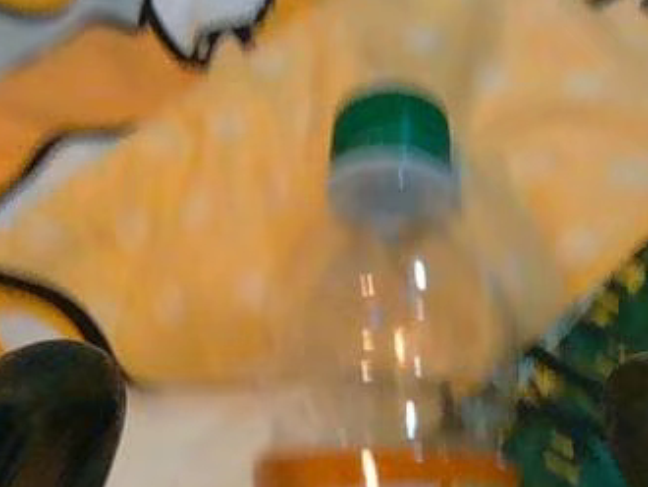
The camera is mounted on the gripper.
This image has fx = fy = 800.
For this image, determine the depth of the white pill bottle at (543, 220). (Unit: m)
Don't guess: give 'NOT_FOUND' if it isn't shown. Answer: NOT_FOUND
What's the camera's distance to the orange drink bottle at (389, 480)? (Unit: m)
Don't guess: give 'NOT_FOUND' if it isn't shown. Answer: 0.141 m
